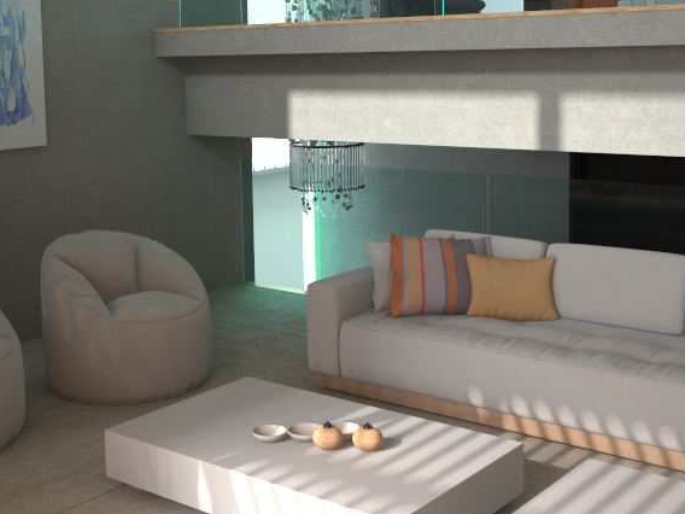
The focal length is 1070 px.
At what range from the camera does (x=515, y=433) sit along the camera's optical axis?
5.13 metres

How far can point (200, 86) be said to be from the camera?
7523mm

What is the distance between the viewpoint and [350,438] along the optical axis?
4.33 m

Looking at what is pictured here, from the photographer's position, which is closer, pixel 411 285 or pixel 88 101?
pixel 411 285

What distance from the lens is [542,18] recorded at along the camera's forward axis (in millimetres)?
5607

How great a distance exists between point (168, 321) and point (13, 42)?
2.13m

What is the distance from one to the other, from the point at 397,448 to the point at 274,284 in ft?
12.9

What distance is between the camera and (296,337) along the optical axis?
6780mm

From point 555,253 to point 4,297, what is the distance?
3.33 metres

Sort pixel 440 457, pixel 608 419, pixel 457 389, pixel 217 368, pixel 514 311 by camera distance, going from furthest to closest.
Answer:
1. pixel 217 368
2. pixel 514 311
3. pixel 457 389
4. pixel 608 419
5. pixel 440 457

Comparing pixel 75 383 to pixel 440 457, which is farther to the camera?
pixel 75 383

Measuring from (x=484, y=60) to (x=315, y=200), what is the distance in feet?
6.54

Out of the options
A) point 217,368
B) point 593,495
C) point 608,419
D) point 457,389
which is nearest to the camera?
point 593,495

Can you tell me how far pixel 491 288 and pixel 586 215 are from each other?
1.23 meters

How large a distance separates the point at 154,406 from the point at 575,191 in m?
2.83

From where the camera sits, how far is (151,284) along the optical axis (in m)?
5.98

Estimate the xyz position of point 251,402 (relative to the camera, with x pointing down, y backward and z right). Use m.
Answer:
(0.64, -4.79, -0.41)

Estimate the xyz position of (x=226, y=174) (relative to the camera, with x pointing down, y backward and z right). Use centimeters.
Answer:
(-63, -807, -89)

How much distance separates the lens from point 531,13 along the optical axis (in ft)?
18.5

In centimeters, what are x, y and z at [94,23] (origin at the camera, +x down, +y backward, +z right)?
(-154, -686, -164)

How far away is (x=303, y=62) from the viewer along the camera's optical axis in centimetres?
694

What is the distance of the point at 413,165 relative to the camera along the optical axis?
8.56 meters

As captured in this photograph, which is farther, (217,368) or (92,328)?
(217,368)
